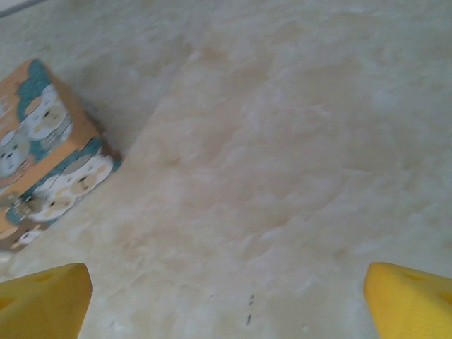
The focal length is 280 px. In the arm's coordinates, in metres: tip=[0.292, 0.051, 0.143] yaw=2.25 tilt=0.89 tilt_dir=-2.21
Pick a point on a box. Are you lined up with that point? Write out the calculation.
Box: at (57, 155)
Going straight down, the gripper lands at: (278, 284)
Error right in the picture ≈ -0.166 m
Error up in the picture ≈ 0.100 m
Picture right, in the arm's axes = (cos(yaw), sin(yaw)) = (cos(2.25), sin(2.25)) = (-0.628, 0.778)
Picture up, in the arm's axes = (-sin(yaw), cos(yaw)) = (-0.778, -0.628)
Move = error right × picture right + error up × picture up = -0.166 × (-0.628, 0.778) + 0.100 × (-0.778, -0.628) = (0.026, -0.192) m
New position = tip + move = (0.292, 0.051) + (0.026, -0.192) = (0.318, -0.141) m
Length of the move = √(0.026² + (-0.192)²) = 0.194 m
Lined up (within 0.02 m)? 0.194 ≥ 0.02, so no
